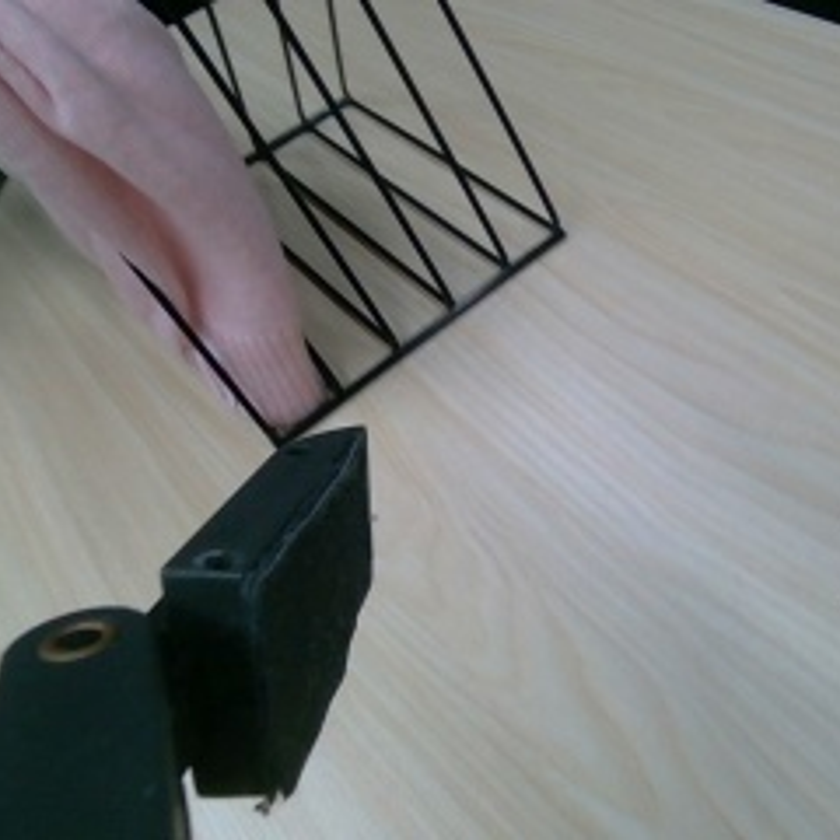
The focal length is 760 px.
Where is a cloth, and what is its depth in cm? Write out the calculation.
Pixel: (173, 194)
Edge pixels: (63, 230), (207, 98)
Apparent size = √((207 − 63)² + (230 − 98)²) = 195 px
Physical size ≈ 6.5 cm
Depth = focal length × physical size ÷ apparent size = 760 × 6.5 ÷ 195 = 25.3 cm
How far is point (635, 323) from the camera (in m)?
0.321
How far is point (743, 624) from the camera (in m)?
0.243
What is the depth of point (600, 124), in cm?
40.3
